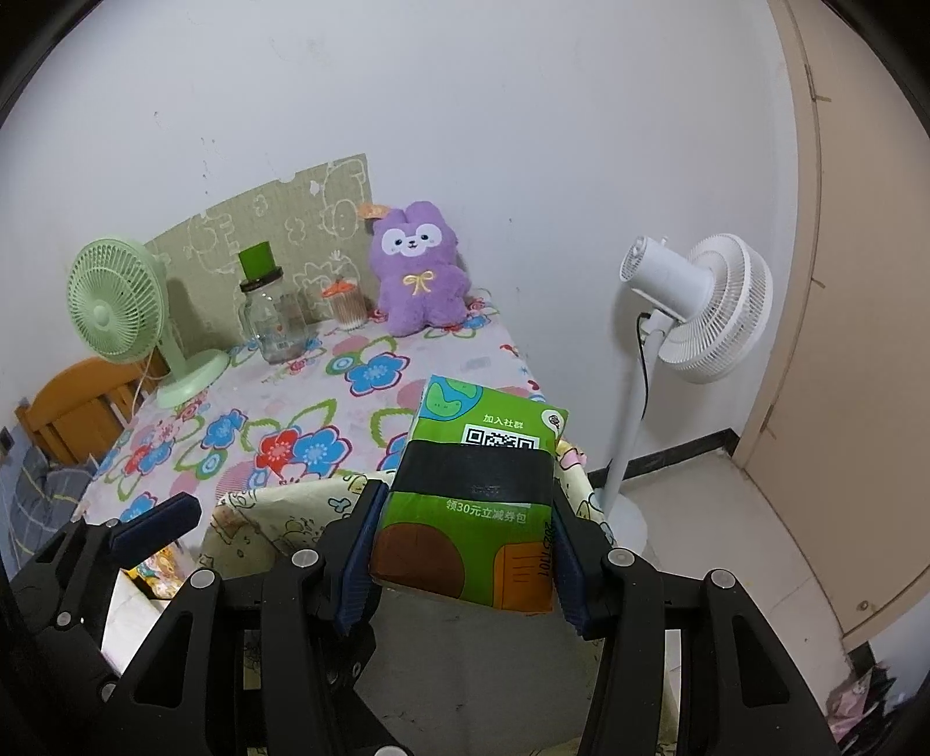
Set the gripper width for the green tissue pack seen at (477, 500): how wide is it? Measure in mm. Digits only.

45

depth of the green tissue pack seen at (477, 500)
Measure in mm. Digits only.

96

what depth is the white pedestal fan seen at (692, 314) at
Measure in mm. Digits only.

505

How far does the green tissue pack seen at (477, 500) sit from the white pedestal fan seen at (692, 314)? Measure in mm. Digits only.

588

